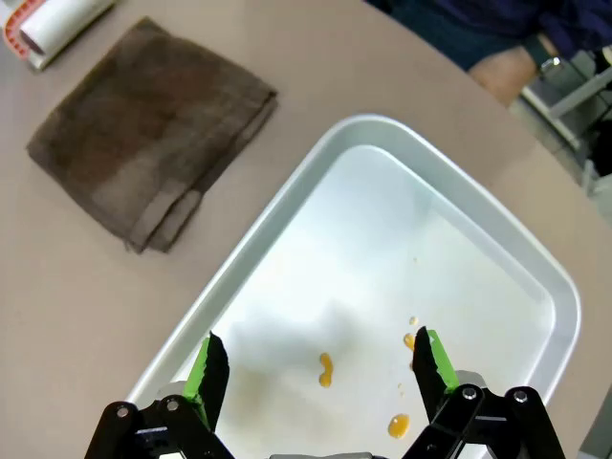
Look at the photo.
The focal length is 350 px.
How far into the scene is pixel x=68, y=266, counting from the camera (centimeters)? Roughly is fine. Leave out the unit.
23
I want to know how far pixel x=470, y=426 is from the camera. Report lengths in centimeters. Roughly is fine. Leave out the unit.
8
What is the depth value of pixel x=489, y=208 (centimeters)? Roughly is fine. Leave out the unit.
26
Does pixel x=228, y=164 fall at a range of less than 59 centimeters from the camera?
yes
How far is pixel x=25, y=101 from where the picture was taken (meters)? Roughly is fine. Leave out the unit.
0.24
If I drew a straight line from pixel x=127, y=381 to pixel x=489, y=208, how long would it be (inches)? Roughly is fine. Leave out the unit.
12
